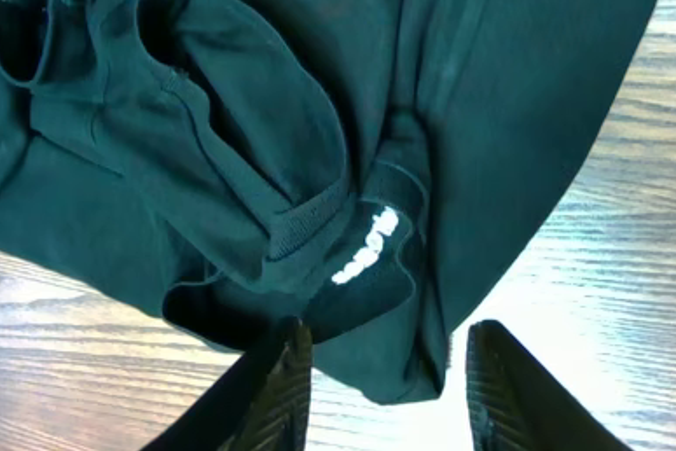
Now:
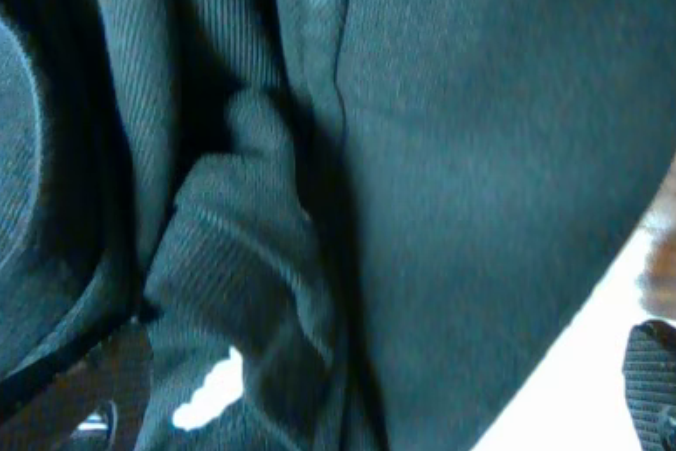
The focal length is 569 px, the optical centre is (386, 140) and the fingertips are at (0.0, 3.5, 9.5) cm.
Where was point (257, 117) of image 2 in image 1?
[410, 123]
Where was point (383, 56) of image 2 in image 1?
[472, 101]
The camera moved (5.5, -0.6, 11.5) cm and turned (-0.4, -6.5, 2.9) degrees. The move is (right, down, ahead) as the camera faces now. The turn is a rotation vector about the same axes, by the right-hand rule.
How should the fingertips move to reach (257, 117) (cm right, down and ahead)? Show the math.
Same point in image 1: (410, 123)
Lens distortion: small
With the camera's turn undone = (410, 123) rotated by (0.4, 6.5, -2.9) degrees = (474, 116)
Shift in x = 474 - 257 = 217 px
Pixels from centre = 474 - 386 = 88 px
Depth = (focal length * move right - pixels from centre * move ahead) / shift = (569 * 5.5 - 88 * 11.5) / 217 = (3129.5 - 1012) / 217 = 2117.5 / 217 = 9.8 cm
Right of the camera = (x - centre x) * depth / focal length = (257 - 386) * 9.8 / 569 = -2.2 cm
Down from the camera = (y - centre y) * depth / focal length = (117 - 140) * 9.8 / 569 = -0.4 cm
Offset = (right, down, depth) - fingertips = (-2.2, -0.4, 9.8) - (0.0, 3.5, 9.5) = (-2.2, -3.9, 0.3) cm
Would the fingertips close on that exact spot? no
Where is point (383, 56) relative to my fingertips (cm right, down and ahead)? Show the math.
Same point in image 1: (472, 101)
Lens distortion: small
With the camera's turn undone = (472, 101) rotated by (0.4, 6.5, -2.9) degrees = (537, 90)
Shift in x = 537 - 383 = 154 px
Pixels from centre = 537 - 386 = 151 px
Depth = (focal length * move right - pixels from centre * move ahead) / shift = (569 * 5.5 - 151 * 11.5) / 154 = (3129.5 - 1736.5) / 154 = 1393 / 154 = 9.0 cm
Right of the camera = (x - centre x) * depth / focal length = (383 - 386) * 9.0 / 569 = 0.0 cm
Down from the camera = (y - centre y) * depth / focal length = (56 - 140) * 9.0 / 569 = -1.3 cm
Offset = (right, down, depth) - fingertips = (0.0, -1.3, 9.0) - (0.0, 3.5, 9.5) = (0.0, -4.8, -0.5) cm
Would the fingertips close on that exact spot? no
